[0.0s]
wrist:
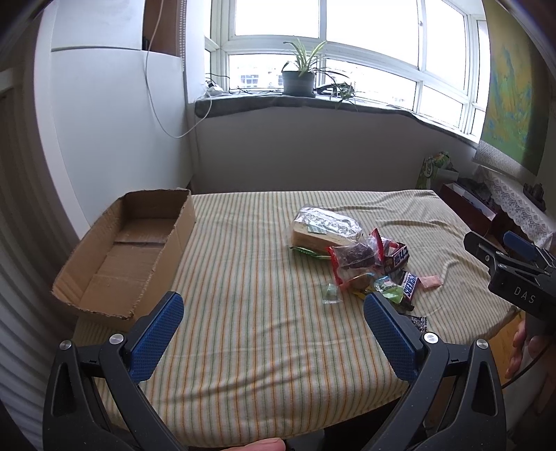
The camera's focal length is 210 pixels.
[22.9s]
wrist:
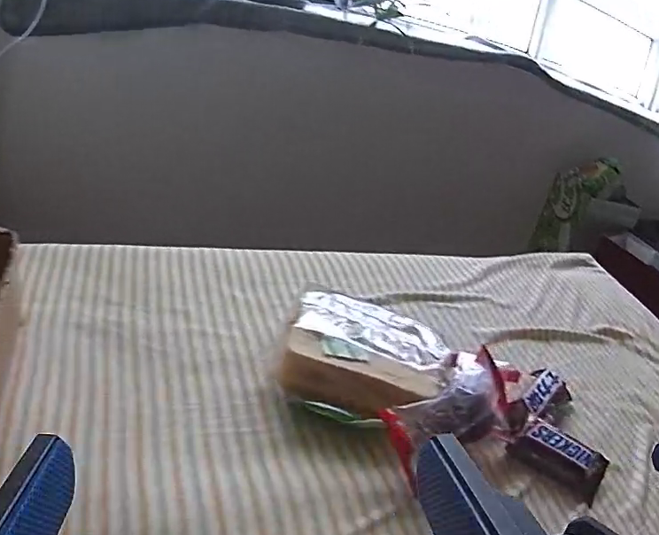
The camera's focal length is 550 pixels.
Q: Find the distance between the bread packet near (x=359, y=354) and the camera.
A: About 32.6 cm from the camera.
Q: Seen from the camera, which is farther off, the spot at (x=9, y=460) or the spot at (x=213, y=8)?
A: The spot at (x=213, y=8) is further.
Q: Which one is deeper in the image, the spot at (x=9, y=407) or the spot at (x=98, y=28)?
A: The spot at (x=98, y=28).
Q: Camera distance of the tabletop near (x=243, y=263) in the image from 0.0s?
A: I'd say 30.7 cm.
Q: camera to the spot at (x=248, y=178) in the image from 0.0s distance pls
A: Approximately 87.6 cm.
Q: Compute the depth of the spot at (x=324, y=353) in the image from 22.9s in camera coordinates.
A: It's roughly 32.4 cm from the lens.
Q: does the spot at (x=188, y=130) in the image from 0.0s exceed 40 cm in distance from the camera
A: Yes
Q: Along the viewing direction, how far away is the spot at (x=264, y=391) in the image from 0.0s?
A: 16.7 cm, roughly.
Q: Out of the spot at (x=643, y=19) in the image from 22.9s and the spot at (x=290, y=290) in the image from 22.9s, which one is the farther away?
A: The spot at (x=643, y=19) in the image from 22.9s is deeper.
